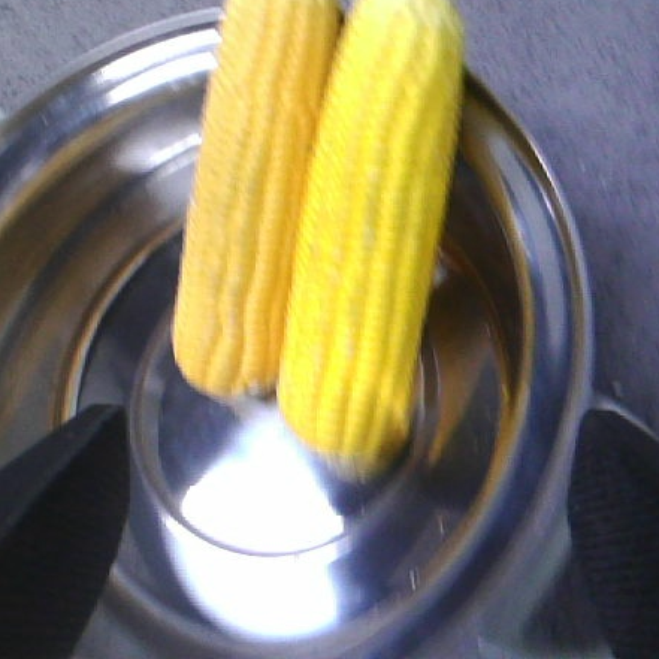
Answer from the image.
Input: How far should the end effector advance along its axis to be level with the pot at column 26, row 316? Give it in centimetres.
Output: 17.4
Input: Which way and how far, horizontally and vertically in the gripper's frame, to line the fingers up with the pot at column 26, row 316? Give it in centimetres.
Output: 13.0 to the left, 5.0 down
